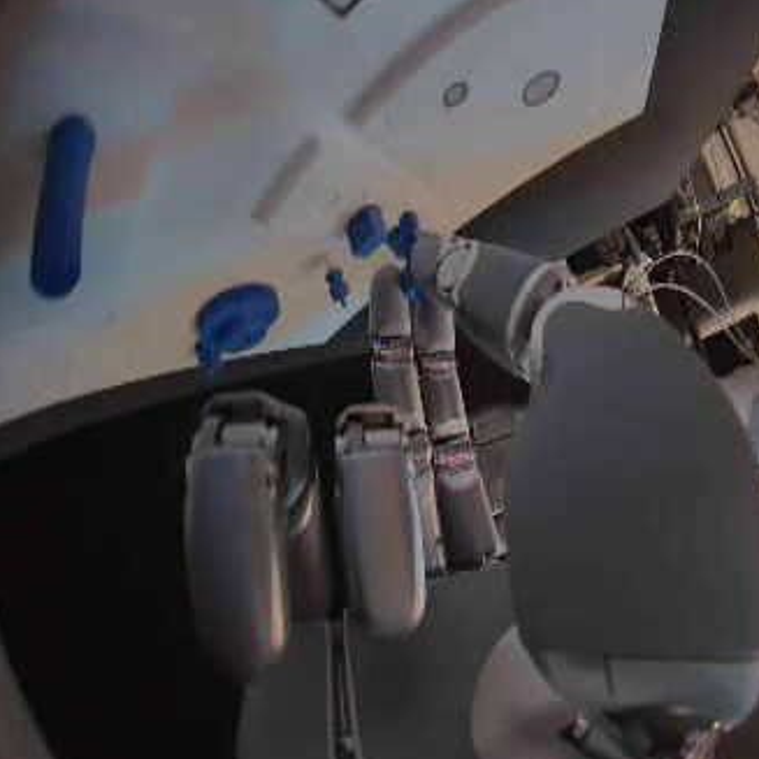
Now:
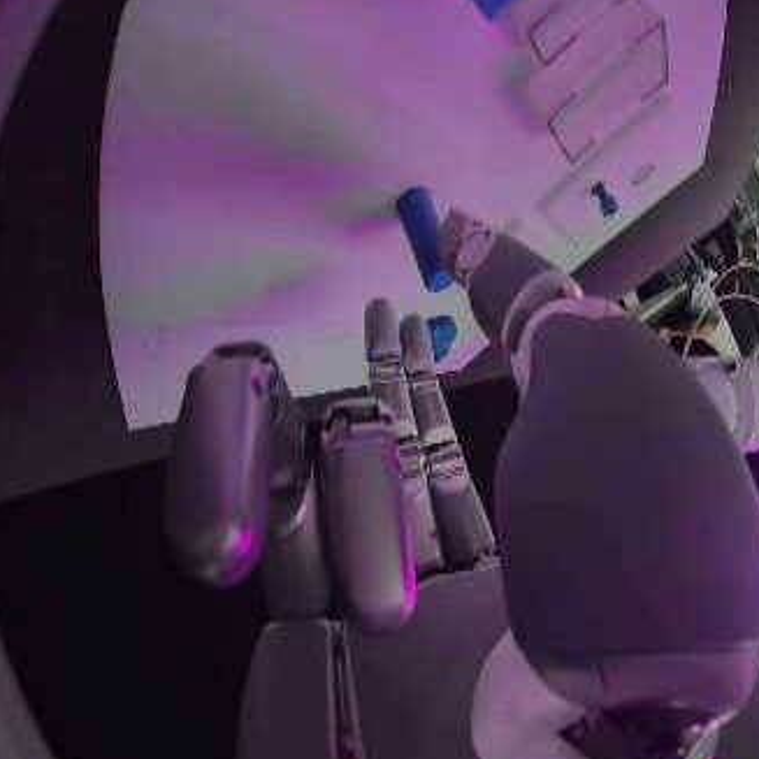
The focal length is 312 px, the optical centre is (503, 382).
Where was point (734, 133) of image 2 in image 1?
[690, 82]
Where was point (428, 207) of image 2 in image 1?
[80, 146]
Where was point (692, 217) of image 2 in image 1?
[626, 186]
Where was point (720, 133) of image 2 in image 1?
[671, 73]
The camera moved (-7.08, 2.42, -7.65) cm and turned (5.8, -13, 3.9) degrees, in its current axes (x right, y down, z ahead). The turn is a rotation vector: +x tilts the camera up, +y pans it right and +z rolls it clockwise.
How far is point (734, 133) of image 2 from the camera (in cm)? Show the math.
Match in image 1: (690, 82)
Lens distortion: too large to triangulate
Depth by eye ≈ 24.7 cm
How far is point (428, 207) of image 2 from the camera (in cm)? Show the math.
Match in image 1: (80, 146)
Lens distortion: too large to triangulate
Depth by eye ≈ 12.7 cm
